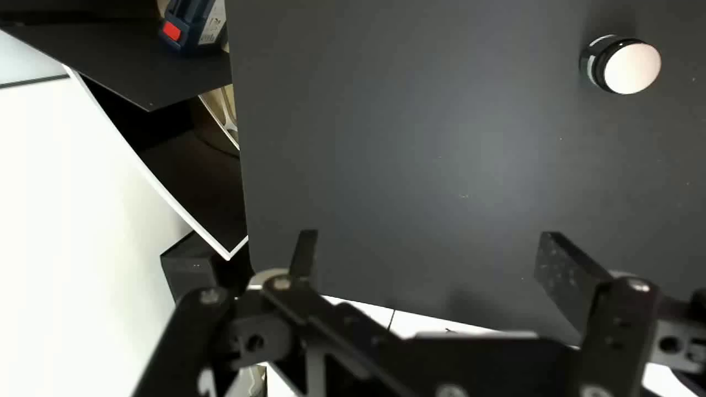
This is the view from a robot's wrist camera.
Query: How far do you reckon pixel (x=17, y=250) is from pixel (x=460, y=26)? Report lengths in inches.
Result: I get 43.7 in.
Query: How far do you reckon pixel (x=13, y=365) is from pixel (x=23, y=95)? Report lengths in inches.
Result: I get 25.8 in.
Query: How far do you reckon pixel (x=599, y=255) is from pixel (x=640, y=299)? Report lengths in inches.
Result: I get 26.4 in.
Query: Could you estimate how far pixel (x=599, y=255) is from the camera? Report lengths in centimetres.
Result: It's roughly 68.5 cm from the lens.
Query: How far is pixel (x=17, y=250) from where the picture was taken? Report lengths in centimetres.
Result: About 98.0 cm.
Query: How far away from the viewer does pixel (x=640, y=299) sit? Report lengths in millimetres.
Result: Estimated at 108 mm.
